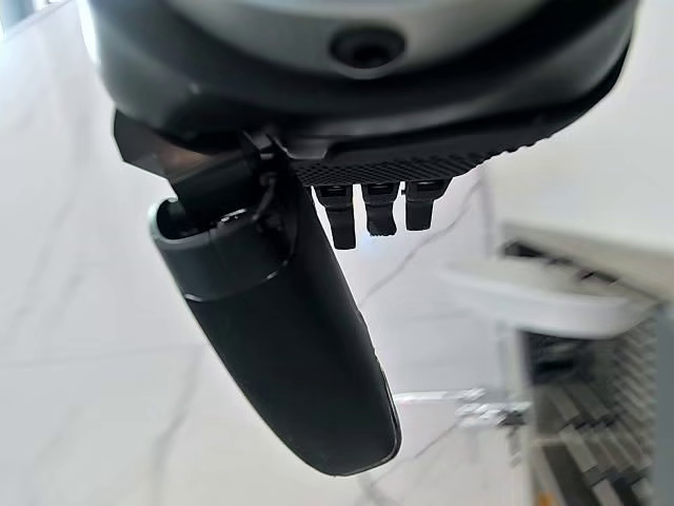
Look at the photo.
Prompt: How far is the spot at 468,162 away from the spot at 408,291? Give it in millimeters. Just the number.
Response: 624

Prompt: How far is the spot at 19,65 away from the spot at 260,234? Give it in millimeters. Just the number.
Response: 1185

Prompt: How far is the spot at 358,135 away from the spot at 600,57? Give it in millimeters. Just the number.
Response: 35

Prompt: Depth to the spot at 358,135, please. Give it in millimeters. Just the number.
Response: 56

Prompt: From where the camera is, is the spot at 260,234 the more distant one compared to the spot at 600,57?
Response: yes

